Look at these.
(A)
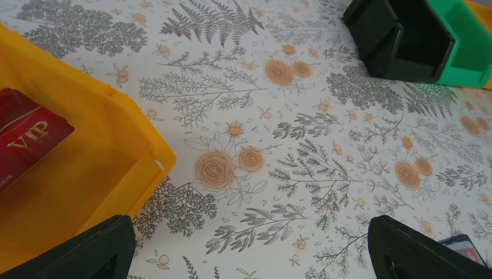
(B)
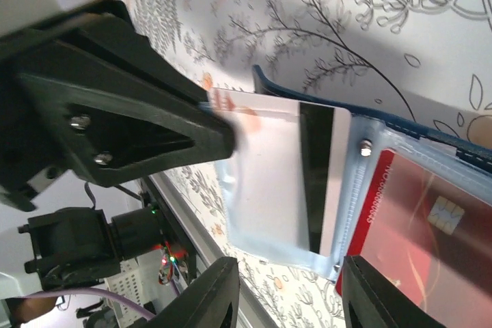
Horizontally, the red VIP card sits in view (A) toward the left.
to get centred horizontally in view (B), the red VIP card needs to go left.
